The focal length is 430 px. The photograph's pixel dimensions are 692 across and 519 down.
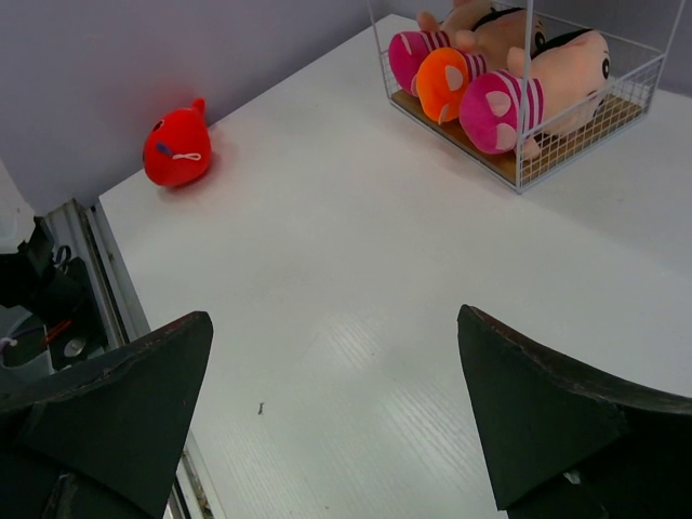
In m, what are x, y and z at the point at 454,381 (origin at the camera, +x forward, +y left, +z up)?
(0.388, -0.097, -0.108)

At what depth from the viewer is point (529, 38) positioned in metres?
0.38

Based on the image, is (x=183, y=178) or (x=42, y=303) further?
(x=183, y=178)

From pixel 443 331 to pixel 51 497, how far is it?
1.249 feet

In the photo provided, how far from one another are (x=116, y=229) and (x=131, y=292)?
15.9 cm

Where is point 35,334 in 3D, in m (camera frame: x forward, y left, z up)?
(0.583, 0.432, -0.100)

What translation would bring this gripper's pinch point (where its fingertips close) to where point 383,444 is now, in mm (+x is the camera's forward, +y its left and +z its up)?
(222, -36, -140)

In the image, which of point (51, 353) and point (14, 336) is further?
point (14, 336)

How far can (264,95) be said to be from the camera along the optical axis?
2.734 feet

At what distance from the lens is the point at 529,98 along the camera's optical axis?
45.6cm

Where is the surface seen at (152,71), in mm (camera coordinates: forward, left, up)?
(748, 345, 337)

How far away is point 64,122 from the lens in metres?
0.72

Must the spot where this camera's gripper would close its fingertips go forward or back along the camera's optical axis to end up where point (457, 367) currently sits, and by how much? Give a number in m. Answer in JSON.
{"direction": "forward", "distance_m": 0.246}

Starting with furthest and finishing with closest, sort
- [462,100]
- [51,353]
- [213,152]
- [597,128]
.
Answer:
[213,152]
[51,353]
[597,128]
[462,100]

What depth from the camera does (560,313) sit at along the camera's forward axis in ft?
1.31

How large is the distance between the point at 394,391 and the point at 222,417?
0.18 meters

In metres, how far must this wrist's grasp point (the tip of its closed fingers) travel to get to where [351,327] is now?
0.31

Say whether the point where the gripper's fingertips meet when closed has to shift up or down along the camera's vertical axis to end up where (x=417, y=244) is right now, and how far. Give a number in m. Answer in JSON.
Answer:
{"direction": "up", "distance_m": 0.040}

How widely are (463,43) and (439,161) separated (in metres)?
0.14

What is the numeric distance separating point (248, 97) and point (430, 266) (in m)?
0.60

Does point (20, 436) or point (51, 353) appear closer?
point (20, 436)

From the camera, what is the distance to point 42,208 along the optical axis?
77.2 cm

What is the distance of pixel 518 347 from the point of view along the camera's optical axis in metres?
0.10

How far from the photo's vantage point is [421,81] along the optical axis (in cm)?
53.7

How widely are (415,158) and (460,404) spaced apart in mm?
348

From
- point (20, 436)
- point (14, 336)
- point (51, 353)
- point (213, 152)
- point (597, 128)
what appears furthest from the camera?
point (213, 152)

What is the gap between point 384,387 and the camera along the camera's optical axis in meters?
0.40
